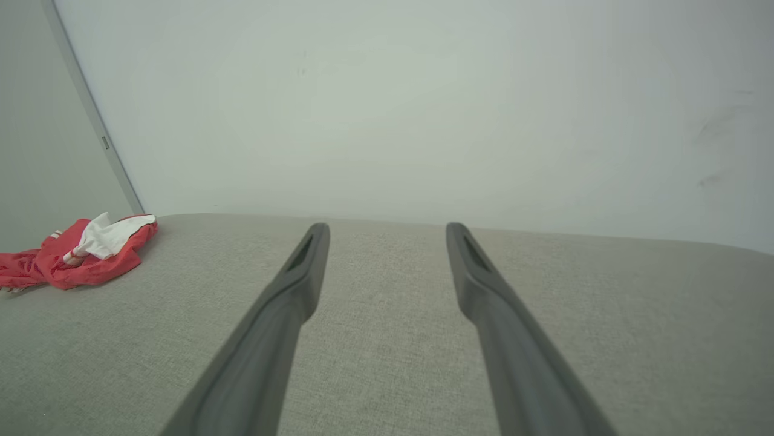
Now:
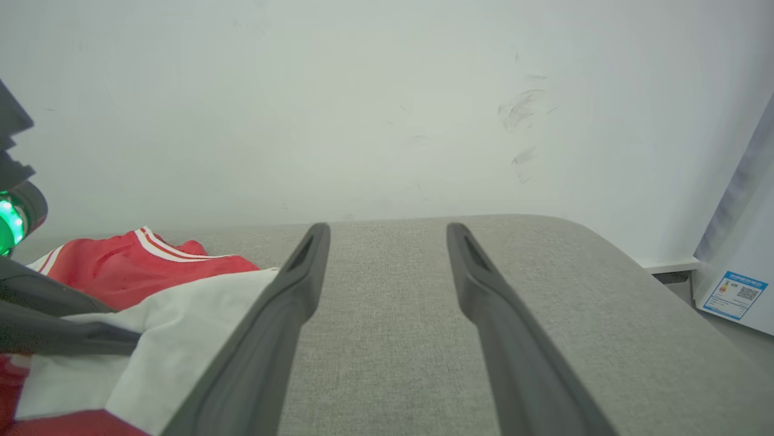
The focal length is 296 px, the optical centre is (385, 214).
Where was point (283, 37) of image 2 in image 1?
[464, 59]
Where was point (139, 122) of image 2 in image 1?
[334, 131]
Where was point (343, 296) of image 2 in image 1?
[539, 296]
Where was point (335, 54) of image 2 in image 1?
[511, 72]
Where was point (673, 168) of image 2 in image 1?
out of view
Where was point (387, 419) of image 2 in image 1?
[612, 408]
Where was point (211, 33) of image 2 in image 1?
[403, 58]
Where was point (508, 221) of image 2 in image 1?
[702, 249]
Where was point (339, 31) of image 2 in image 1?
[519, 51]
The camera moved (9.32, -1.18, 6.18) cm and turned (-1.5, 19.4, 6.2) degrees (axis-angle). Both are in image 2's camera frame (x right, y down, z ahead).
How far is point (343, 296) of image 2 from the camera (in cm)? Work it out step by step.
Match in image 1: (539, 296)
Lens distortion: small
Corrected for the turn = (539, 296) rotated by (1.5, -19.4, -6.2) degrees = (433, 269)
Shift in x = 433 - 343 = 90 px
Pixels from centre = 433 - 385 = 48 px
Depth = (focal length × move right - pixels from centre × move ahead) / shift = (296 × 9.32 - 48 × 6.18) / 90 = (2758.72 - 296.64) / 90 = 2462.08 / 90 = 27.4 cm
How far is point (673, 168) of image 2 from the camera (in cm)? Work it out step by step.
Match in image 1: out of view, so can't triangulate
Estimated depth ≈ 61.0 cm
